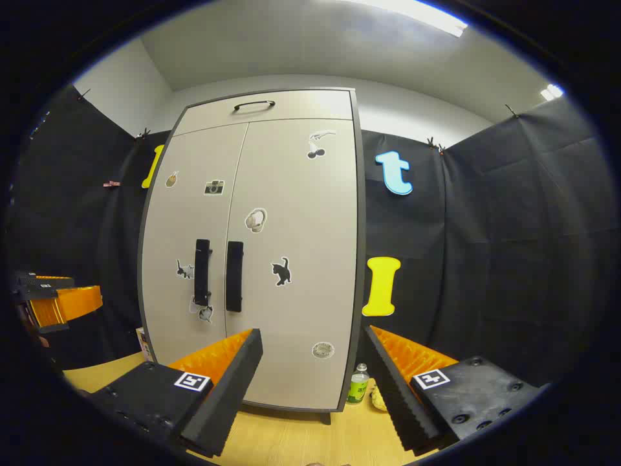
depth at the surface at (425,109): 108 centimetres
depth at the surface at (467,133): 106 centimetres
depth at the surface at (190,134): 43 centimetres
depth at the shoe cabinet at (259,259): 37 centimetres
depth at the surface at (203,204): 39 centimetres
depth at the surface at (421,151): 95 centimetres
